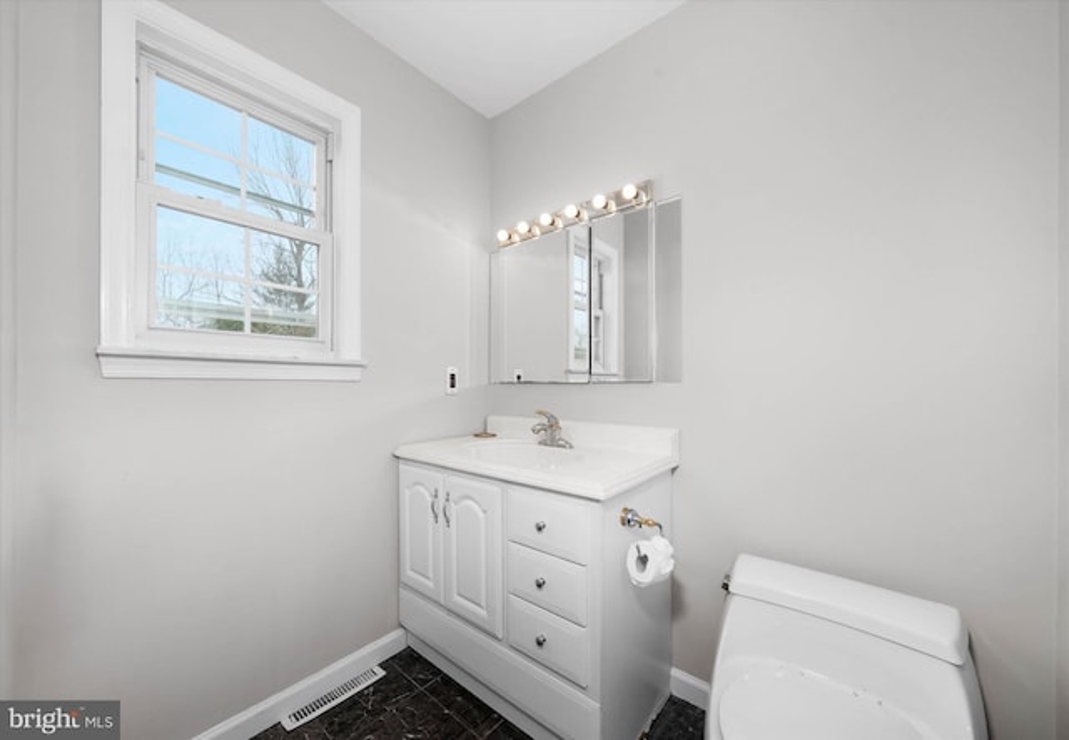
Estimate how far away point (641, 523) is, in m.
1.27
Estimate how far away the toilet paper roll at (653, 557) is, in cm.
119.6
